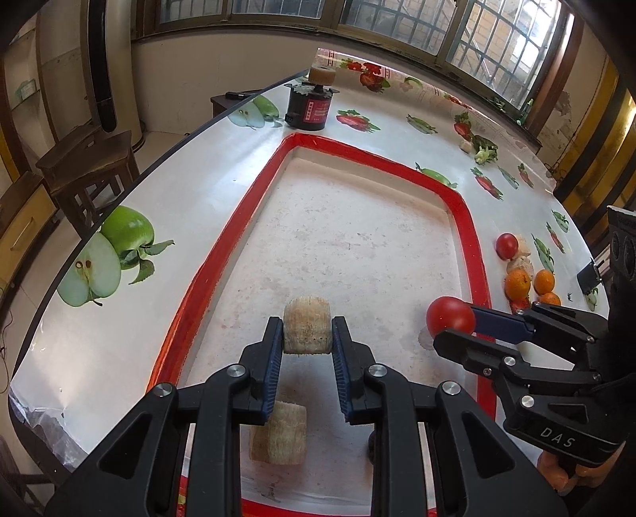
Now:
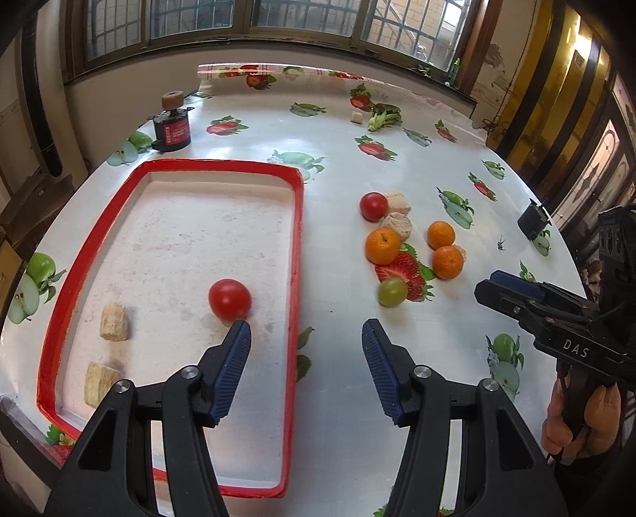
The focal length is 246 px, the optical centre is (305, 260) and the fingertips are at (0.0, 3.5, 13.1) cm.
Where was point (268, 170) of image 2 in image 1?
[431, 185]
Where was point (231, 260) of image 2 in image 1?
[418, 276]
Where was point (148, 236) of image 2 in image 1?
[315, 225]
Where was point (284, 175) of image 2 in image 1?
[445, 196]
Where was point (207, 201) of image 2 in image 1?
[375, 201]
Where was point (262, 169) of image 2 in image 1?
[425, 183]
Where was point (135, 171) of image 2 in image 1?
[286, 140]
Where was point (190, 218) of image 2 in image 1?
[364, 216]
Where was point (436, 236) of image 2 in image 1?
[543, 282]
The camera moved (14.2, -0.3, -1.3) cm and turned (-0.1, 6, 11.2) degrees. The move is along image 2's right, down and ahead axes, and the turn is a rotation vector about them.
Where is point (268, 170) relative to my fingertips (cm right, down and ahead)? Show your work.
Match in image 1: (431, 185)
Lens distortion: too large to triangulate
Estimated depth ≈ 26.5 cm
Right of the camera ≈ -4.2 cm
Down from the camera ≈ -10.4 cm
Offset = (right, down, depth) − fingertips = (-4.2, -10.4, 26.5) − (0.0, 3.5, 13.1) = (-4.2, -13.9, 13.4) cm
Between the fingers? no
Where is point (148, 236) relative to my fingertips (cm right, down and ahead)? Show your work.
Match in image 1: (315, 225)
Lens distortion: too large to triangulate
Estimated depth ≈ 21.3 cm
Right of the camera ≈ -16.1 cm
Down from the camera ≈ -2.5 cm
Offset = (right, down, depth) − fingertips = (-16.1, -2.5, 21.3) − (0.0, 3.5, 13.1) = (-16.1, -6.0, 8.2) cm
Between the fingers? no
